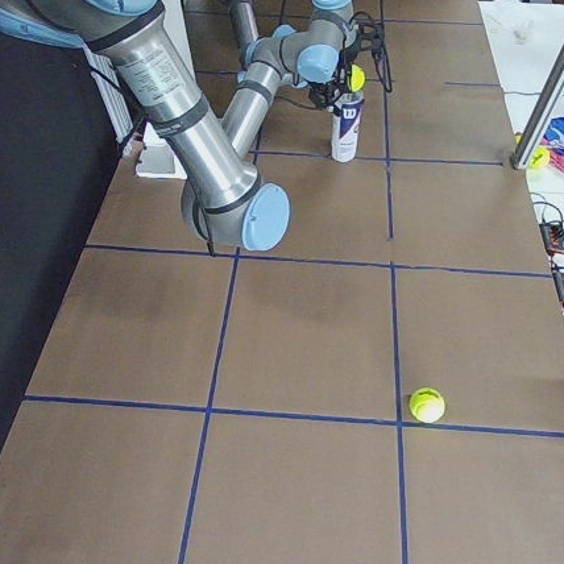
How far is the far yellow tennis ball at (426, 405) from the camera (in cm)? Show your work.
Edge pixels: (414, 393), (438, 417)
Actual size: about 6.8 cm
Size in the image = sqrt((438 - 414)^2 + (417 - 393)^2) = 34 px
Focal length: about 490 px
Depth = focal length * actual size / size in the image = 490 * 6.8 / 34 = 98.0 cm
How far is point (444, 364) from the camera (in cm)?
108.5
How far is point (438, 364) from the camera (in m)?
1.08
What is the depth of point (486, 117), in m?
1.58
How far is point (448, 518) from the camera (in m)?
0.91
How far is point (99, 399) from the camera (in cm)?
103.5
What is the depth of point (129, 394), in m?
1.04
